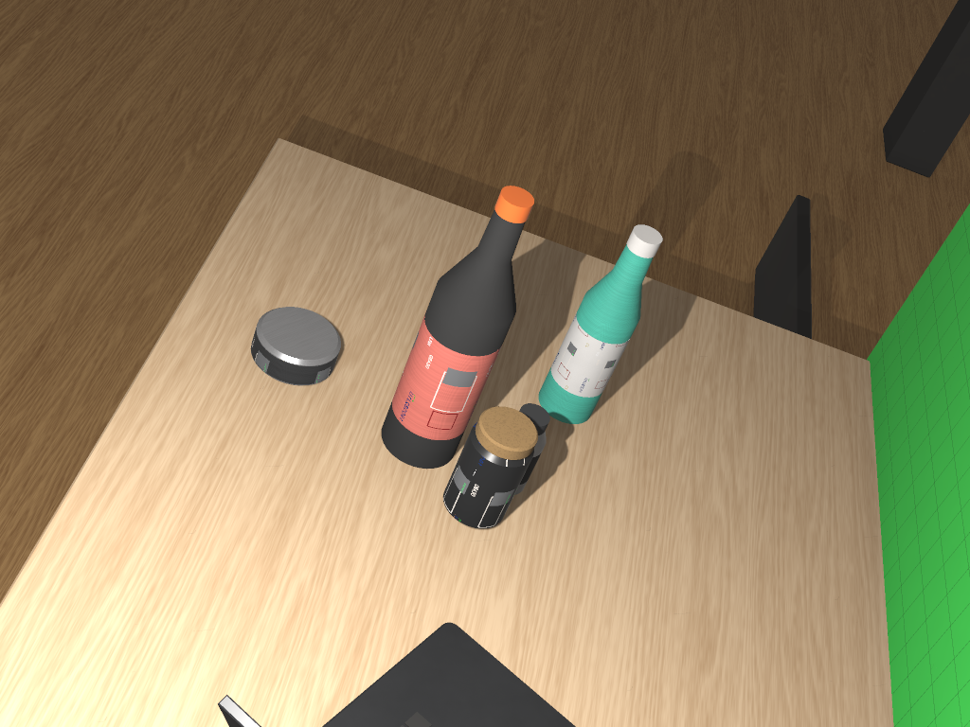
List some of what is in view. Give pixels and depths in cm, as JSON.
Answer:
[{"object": "bottle", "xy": [458, 343], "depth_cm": 126.1}, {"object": "jar", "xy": [491, 467], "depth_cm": 126.8}]

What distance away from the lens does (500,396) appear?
4.850ft

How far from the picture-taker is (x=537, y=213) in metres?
3.08

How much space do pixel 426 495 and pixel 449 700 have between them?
0.773ft

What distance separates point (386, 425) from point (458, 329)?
0.522 ft

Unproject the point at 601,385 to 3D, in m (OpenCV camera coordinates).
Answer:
(0.119, 0.023, 1.453)

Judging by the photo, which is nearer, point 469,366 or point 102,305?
point 469,366

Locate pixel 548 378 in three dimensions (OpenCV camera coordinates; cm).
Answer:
(6.6, 1.5, 147.3)

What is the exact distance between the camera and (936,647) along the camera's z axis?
4.210 ft

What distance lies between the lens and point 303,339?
139.3 cm

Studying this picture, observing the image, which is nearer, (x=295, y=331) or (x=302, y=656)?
(x=302, y=656)

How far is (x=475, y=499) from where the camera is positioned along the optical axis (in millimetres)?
1296

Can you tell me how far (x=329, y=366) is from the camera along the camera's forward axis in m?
1.40

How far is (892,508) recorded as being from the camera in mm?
1502

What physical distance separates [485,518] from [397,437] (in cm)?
11.8

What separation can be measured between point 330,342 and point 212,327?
121 millimetres

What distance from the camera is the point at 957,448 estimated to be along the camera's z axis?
1397 millimetres

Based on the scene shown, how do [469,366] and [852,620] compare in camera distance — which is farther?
[852,620]
